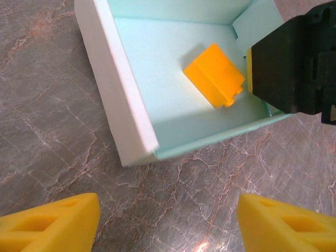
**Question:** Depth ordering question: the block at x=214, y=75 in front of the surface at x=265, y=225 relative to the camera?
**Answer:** Nope.

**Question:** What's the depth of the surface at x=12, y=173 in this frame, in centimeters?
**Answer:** 10.0 centimeters, roughly.

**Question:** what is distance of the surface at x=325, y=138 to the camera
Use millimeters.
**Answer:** Depth: 221 millimeters.

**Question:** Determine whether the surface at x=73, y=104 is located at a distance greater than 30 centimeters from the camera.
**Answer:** Nope.

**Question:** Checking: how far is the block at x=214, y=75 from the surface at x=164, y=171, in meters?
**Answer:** 0.076 meters or so.

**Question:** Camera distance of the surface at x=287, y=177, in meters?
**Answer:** 0.180 meters or so.

